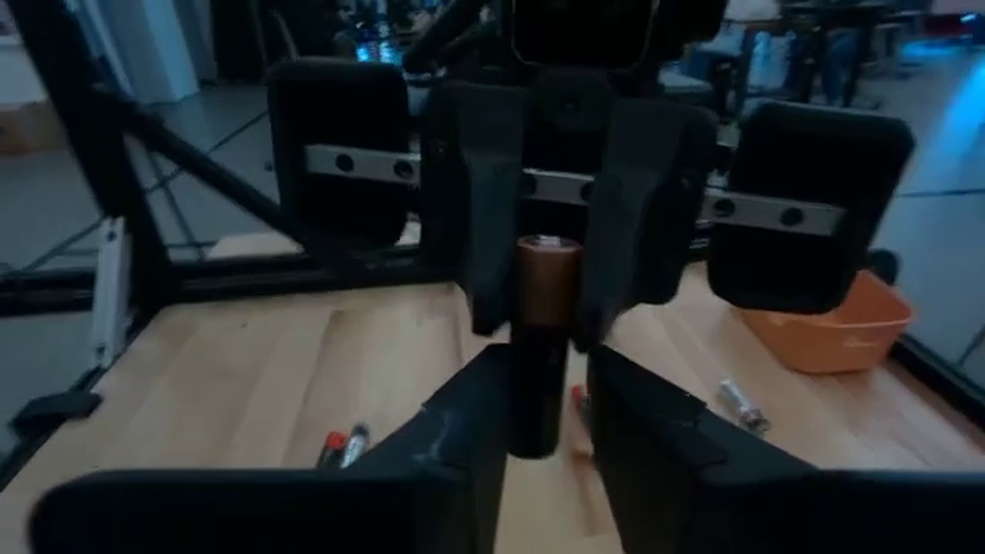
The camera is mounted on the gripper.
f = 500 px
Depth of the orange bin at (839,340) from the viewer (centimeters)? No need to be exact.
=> About 40 cm from the camera.
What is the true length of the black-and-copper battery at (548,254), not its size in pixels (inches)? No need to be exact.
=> It measures roughly 2 in.
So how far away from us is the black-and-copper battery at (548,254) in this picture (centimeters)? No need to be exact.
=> That's 10 cm.
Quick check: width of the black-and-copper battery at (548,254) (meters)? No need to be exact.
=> I'd estimate 0.01 m.
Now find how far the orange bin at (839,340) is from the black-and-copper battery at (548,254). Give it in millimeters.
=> Straight line: 410 mm.
